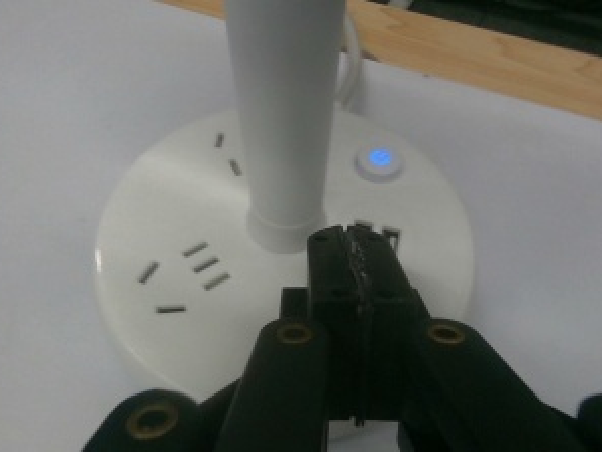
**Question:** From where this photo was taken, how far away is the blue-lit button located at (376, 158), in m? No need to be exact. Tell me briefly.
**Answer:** Looks like 0.15 m.

